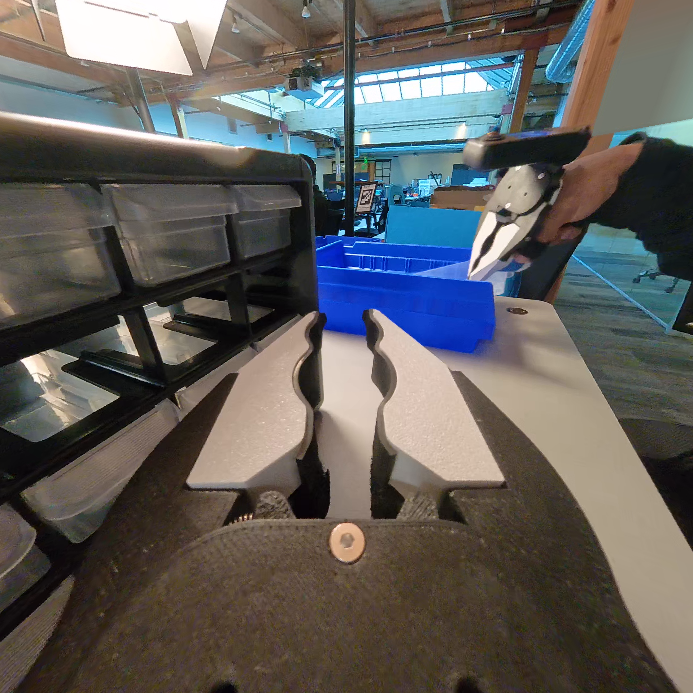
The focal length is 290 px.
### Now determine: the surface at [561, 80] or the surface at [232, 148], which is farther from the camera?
surface at [561, 80]

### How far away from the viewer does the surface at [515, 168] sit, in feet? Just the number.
1

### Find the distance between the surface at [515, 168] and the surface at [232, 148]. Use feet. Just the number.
1

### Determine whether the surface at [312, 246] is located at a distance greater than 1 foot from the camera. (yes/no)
no

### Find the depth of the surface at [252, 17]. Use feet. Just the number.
14

